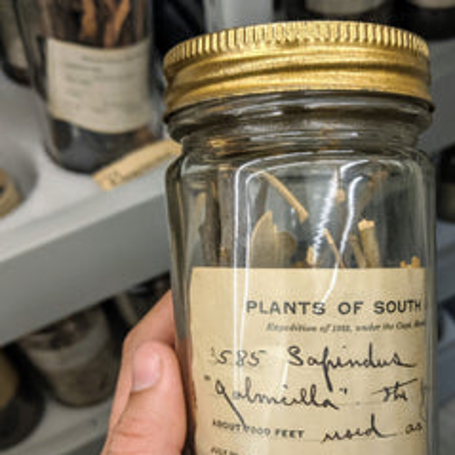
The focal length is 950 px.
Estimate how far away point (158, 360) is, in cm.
26.3
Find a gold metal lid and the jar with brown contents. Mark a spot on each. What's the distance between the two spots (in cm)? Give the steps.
Gold metal lid: pixel (297, 61), depth ≈ 21.5 cm
Jar with brown contents: pixel (309, 364), depth ≈ 22.2 cm
Gap in the image plane ≈ 6.9 cm
Depth gap = 22.2 − 21.5 = 0.7 cm
Distance = √(gap in the image plane² + depth gap²) = √(6.9² + 0.7²) = 6.9 cm
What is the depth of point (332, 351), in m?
0.22
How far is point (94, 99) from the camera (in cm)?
33.8
